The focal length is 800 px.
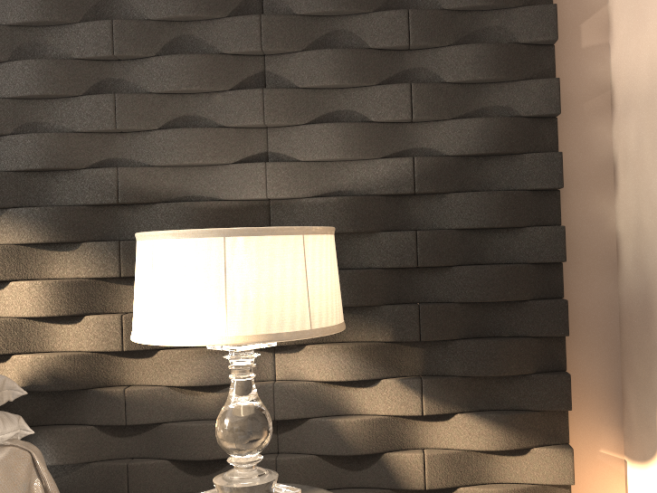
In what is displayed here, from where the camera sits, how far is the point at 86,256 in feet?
7.26

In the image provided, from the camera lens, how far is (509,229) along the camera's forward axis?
214 cm

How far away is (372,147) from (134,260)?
71 cm

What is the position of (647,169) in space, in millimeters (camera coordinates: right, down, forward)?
(769, -186, 1870)

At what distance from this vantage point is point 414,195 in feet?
7.12

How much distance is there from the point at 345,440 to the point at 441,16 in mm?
1173

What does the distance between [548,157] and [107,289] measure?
125 centimetres

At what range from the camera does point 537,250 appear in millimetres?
2114

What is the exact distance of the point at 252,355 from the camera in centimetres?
177

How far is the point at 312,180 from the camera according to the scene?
2172 millimetres

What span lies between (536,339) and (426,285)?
33 centimetres

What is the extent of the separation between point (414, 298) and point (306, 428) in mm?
458

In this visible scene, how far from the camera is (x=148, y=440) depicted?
87.3 inches

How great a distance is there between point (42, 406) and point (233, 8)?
1.21 m

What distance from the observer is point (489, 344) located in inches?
83.0

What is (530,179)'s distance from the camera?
212 cm

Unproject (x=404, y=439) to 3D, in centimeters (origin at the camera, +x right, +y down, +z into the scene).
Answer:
(21, 53, 217)

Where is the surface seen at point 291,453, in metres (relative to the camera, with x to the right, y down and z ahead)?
(-0.10, 0.57, 2.20)
